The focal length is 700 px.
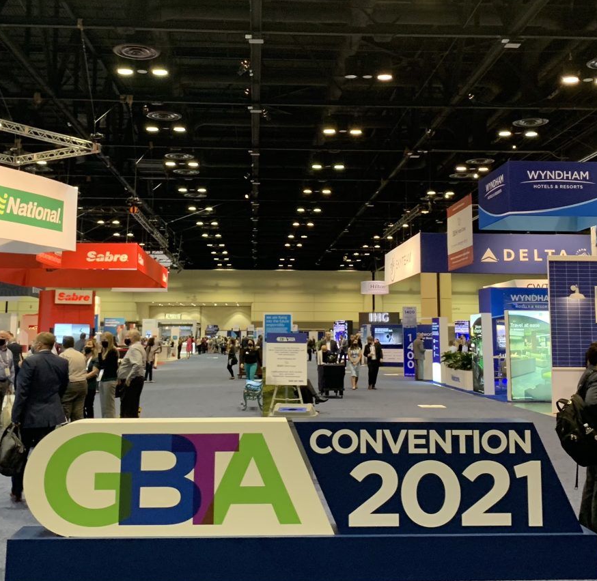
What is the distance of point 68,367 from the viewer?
6337 millimetres

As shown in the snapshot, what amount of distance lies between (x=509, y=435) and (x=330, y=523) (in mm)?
1122

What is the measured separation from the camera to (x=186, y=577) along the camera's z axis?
3793 mm

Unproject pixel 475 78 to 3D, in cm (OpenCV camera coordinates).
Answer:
(289, -345, 1130)

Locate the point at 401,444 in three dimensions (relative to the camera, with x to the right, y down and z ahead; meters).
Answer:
(0.58, 0.86, 3.92)

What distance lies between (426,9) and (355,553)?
8489 millimetres

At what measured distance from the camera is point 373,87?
1368 centimetres

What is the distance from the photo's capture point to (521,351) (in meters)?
15.5

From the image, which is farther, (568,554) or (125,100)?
(125,100)

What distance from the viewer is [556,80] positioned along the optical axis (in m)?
12.7

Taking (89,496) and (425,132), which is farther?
(425,132)

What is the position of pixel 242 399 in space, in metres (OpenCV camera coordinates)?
(-1.21, 2.34, 15.05)

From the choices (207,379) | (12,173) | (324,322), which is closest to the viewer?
(12,173)

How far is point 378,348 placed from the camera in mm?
18515

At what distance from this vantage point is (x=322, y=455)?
3.89 metres

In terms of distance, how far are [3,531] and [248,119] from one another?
1232 centimetres

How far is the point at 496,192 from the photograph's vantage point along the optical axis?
35.9ft

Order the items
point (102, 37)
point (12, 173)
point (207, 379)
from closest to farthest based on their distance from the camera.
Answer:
point (12, 173)
point (102, 37)
point (207, 379)

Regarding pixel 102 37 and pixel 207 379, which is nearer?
pixel 102 37

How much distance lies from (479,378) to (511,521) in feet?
45.2

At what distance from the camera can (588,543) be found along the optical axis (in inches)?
156

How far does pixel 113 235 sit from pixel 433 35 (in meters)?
27.2

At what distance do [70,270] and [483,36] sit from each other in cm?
1320
